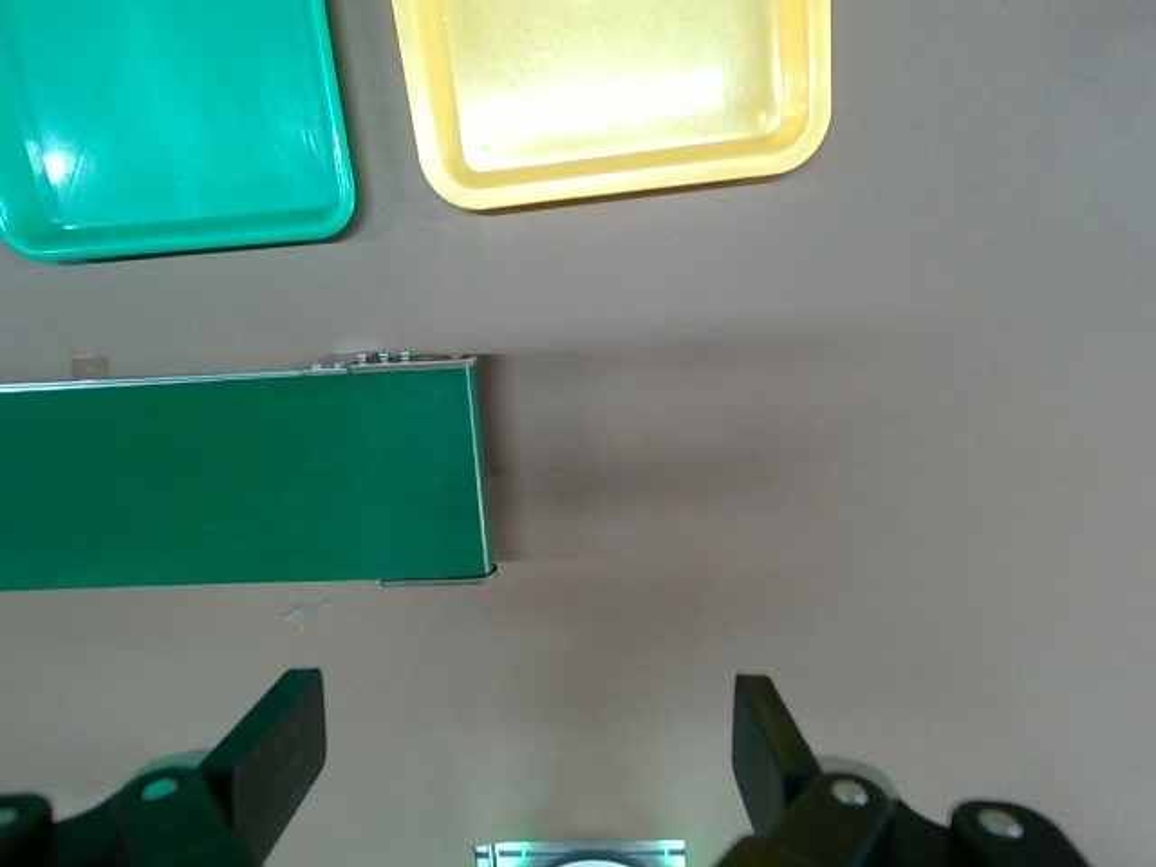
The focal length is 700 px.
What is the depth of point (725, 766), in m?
0.62
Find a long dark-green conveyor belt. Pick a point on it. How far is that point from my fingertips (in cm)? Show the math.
Where the fingertips would meet: pixel (536, 691), depth ~ 16.4 cm
Long dark-green conveyor belt: pixel (237, 481), depth ~ 47.7 cm
Forward = object depth - fingertip depth = 47.7 - 16.4 = 31.3 cm
Right of the fingertips ~ -22.6 cm
Down from the fingertips ~ -2.9 cm
Distance = sqrt(forward**2 + right**2 + down**2) = sqrt(31.3**2 + (-22.6)**2 + (-2.9)**2) = 38.7 cm
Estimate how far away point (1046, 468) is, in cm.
52.7
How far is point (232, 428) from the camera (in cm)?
46.7
